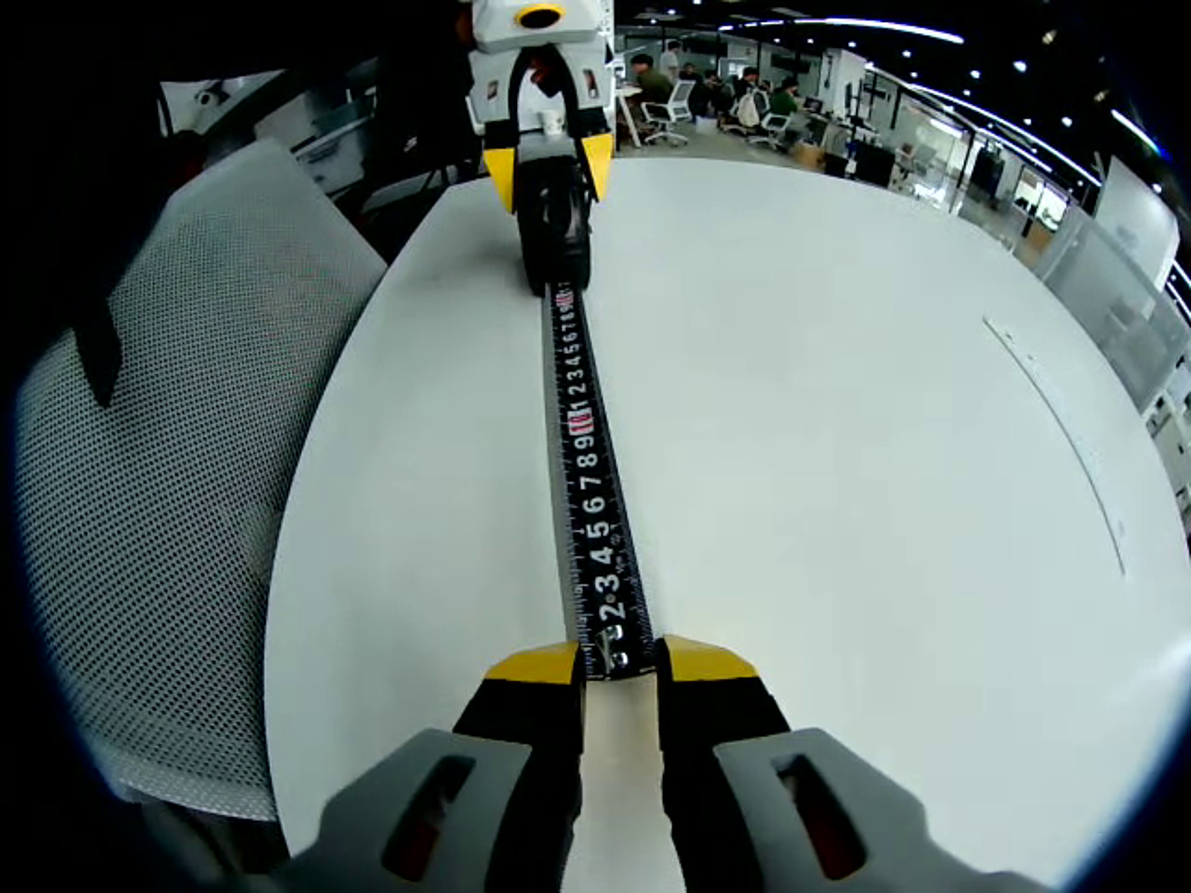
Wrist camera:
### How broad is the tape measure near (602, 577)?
26 mm

